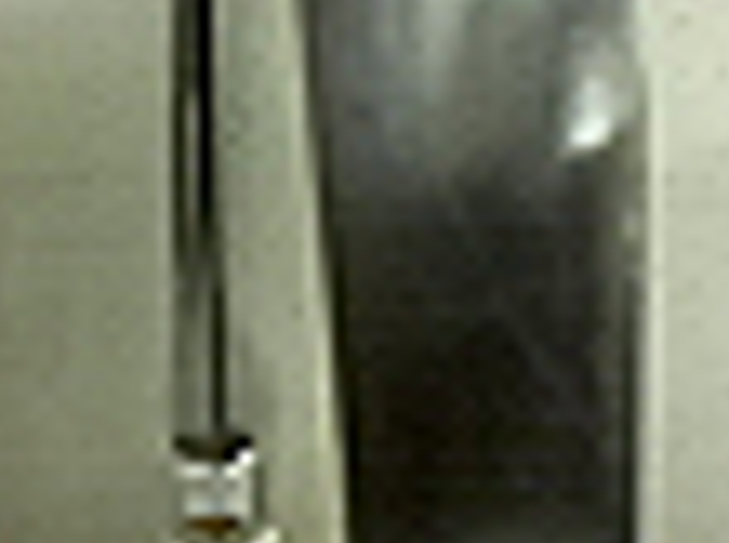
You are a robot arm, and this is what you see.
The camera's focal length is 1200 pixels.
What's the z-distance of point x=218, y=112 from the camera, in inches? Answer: ~29.8 in
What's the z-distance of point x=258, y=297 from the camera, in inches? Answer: ~32.2 in
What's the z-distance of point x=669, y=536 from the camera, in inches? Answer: ~32.0 in
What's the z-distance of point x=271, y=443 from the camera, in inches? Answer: ~33.5 in
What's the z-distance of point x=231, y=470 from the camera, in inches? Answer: ~31.9 in
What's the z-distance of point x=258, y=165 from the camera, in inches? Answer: ~30.8 in
